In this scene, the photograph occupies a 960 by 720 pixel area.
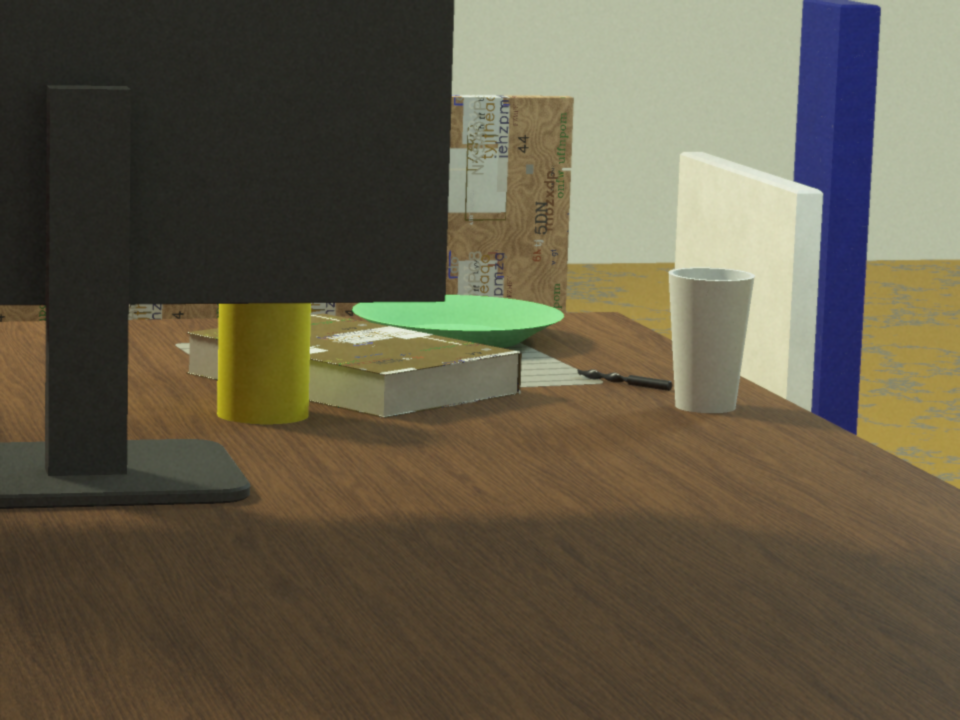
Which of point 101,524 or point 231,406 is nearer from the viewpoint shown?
point 101,524

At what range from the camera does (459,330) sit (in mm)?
2544

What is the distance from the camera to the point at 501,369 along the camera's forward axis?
237.4cm

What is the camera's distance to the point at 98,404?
199.3cm

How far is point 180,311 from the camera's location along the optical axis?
9.524 feet

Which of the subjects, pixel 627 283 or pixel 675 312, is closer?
pixel 675 312

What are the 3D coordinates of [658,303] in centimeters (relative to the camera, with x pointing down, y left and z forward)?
(-13.2, -41.7, 667.9)

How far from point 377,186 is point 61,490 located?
31.3cm

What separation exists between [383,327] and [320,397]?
0.173m

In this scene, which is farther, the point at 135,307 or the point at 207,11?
the point at 135,307

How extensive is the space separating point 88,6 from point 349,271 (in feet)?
0.864

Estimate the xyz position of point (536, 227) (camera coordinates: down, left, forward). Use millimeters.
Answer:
(-139, -59, 2993)

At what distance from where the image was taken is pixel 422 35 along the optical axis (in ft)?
6.650

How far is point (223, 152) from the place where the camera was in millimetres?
2008

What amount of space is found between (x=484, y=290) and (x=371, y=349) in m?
0.625

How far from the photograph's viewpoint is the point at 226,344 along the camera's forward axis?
7.348ft

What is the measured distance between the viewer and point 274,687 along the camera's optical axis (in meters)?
1.556
